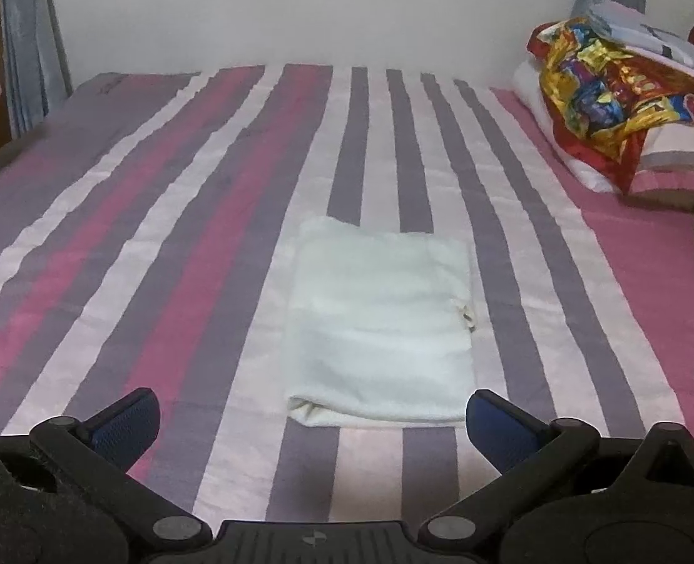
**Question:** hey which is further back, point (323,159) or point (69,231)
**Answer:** Point (323,159) is the farther one.

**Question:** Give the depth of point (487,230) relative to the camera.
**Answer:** Somewhere near 650 millimeters.

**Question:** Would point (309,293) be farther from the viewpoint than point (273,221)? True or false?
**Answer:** false

